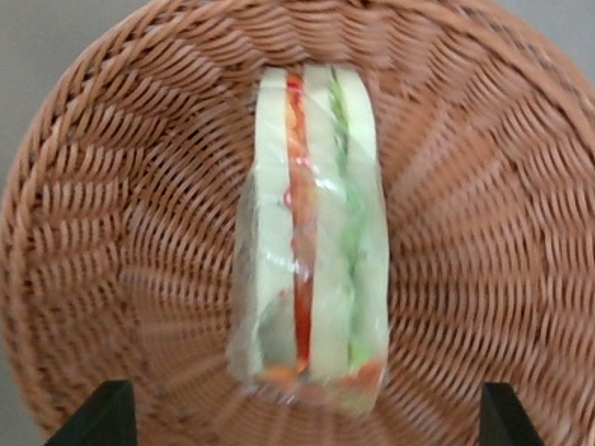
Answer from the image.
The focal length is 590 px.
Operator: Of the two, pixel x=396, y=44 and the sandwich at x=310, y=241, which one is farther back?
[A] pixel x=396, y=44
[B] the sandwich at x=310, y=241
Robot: [A]
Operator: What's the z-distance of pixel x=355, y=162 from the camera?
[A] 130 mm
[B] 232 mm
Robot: [B]
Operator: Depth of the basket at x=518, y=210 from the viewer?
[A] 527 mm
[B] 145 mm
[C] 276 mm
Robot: [C]
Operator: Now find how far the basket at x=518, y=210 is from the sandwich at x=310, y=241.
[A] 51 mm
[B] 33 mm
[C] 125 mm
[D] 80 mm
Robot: [C]
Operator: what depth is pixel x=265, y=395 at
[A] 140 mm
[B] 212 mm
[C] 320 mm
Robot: [C]
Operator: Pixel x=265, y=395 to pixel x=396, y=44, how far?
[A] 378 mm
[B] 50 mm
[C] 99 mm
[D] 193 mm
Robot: [D]
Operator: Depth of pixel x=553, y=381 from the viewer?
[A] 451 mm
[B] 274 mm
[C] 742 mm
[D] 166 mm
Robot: [B]
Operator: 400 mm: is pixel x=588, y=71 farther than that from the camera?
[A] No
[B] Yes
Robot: [A]
